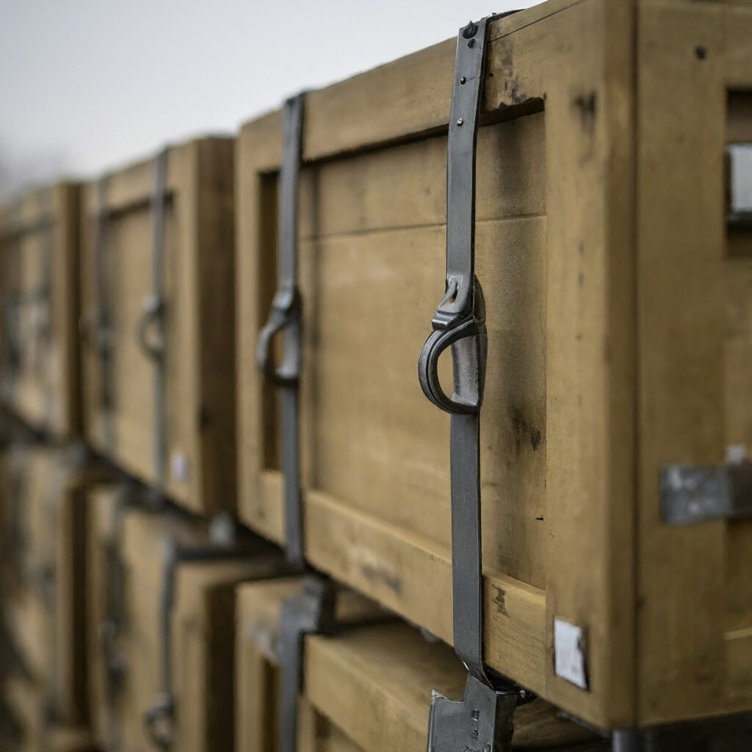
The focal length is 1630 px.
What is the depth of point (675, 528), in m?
0.91
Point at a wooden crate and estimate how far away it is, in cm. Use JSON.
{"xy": [183, 324], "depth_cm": 165.4}
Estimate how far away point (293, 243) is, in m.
1.32
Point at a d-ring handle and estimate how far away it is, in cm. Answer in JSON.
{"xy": [462, 361], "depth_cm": 103.0}
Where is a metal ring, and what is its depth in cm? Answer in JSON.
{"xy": [432, 367], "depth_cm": 99.6}
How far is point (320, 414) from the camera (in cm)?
132.8
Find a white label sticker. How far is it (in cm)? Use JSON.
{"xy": [570, 653], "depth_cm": 94.0}
